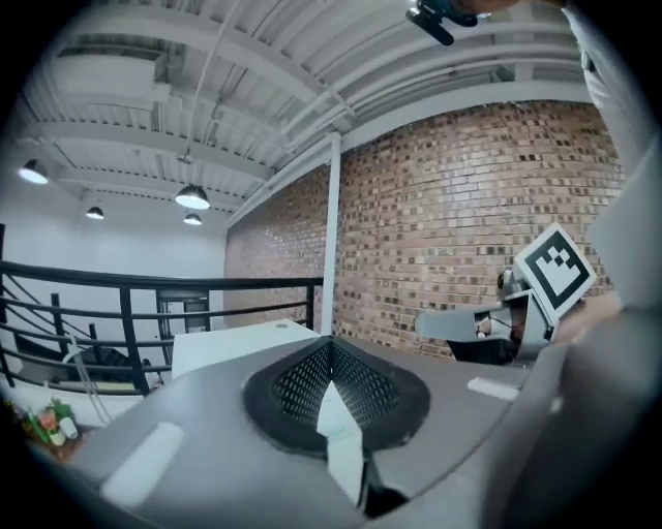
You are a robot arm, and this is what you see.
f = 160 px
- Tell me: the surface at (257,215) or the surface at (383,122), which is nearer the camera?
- the surface at (383,122)
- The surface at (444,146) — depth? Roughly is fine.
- 87 centimeters
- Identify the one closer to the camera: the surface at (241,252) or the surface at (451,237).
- the surface at (451,237)
